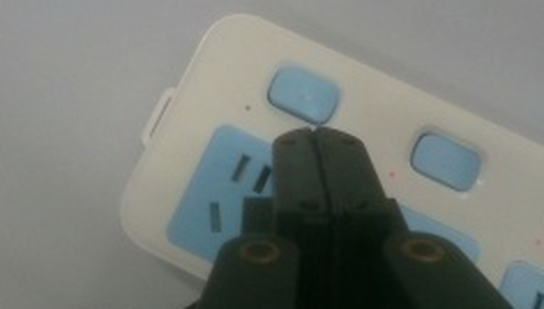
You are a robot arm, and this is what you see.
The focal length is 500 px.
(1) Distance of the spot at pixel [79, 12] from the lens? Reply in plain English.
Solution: The estimated depth of the spot at pixel [79, 12] from the camera is 0.17m.
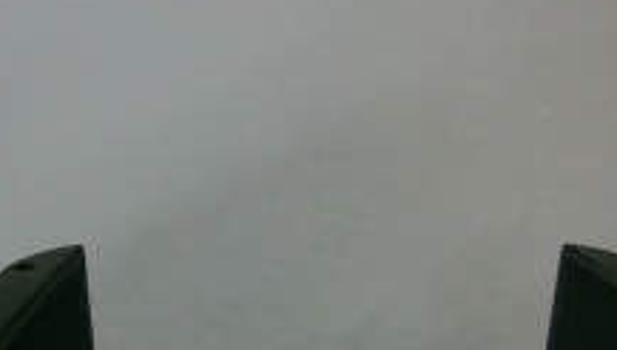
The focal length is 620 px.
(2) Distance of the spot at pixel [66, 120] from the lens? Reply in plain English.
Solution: The estimated depth of the spot at pixel [66, 120] from the camera is 0.19m.
